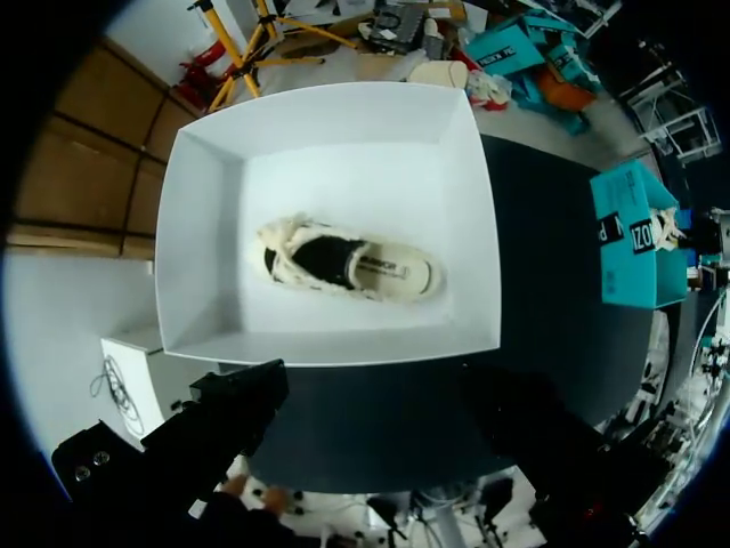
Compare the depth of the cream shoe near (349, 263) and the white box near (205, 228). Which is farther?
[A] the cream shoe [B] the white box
B
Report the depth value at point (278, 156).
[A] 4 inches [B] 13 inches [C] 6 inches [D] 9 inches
B
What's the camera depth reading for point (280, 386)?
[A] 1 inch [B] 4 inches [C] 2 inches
B
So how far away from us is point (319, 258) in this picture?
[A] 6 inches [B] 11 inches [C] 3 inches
B
